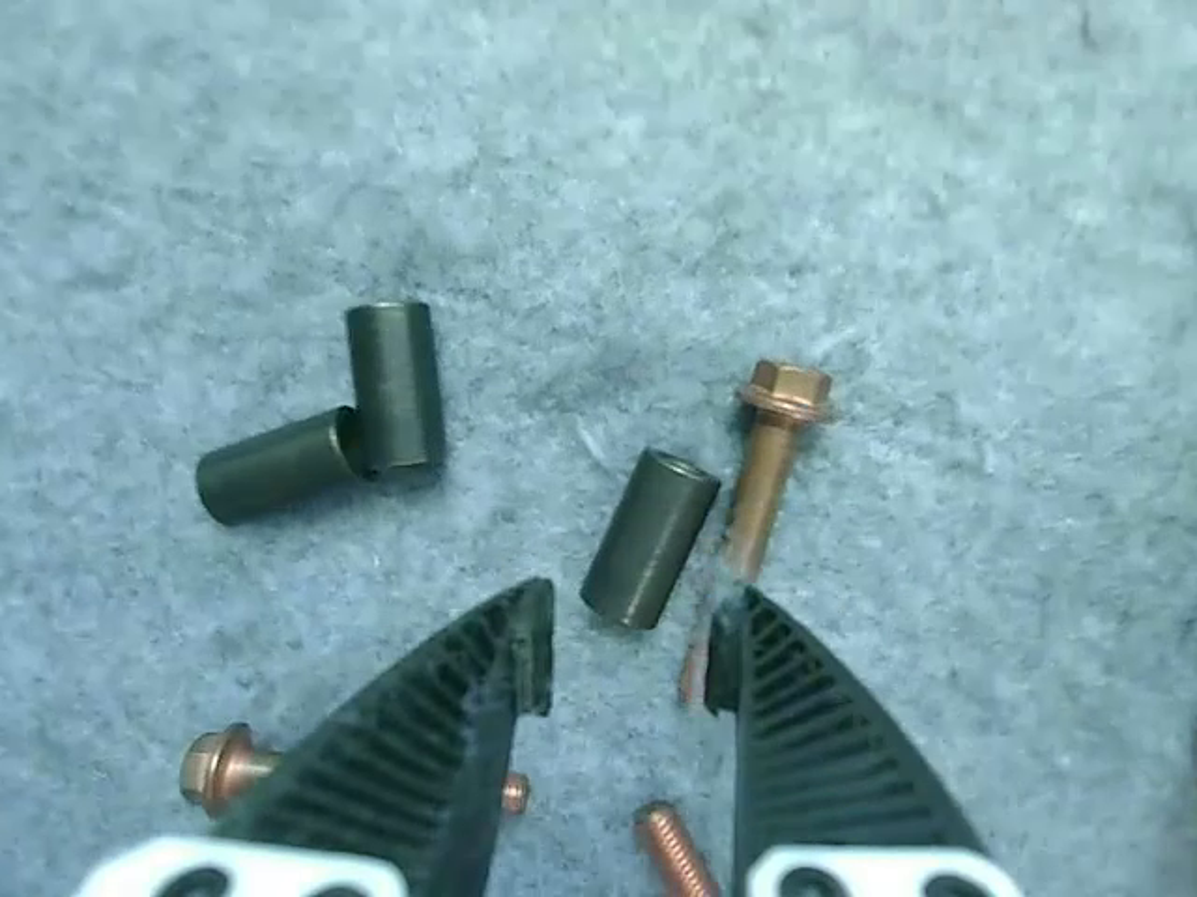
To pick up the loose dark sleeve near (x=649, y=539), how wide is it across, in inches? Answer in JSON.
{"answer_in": 0.7}
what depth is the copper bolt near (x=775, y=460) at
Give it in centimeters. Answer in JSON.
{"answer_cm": 16.8}
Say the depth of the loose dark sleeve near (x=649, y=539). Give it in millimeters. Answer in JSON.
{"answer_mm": 168}
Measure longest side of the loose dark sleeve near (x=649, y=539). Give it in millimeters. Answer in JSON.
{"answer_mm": 36}
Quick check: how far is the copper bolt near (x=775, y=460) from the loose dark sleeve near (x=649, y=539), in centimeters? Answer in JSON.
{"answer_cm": 2.9}
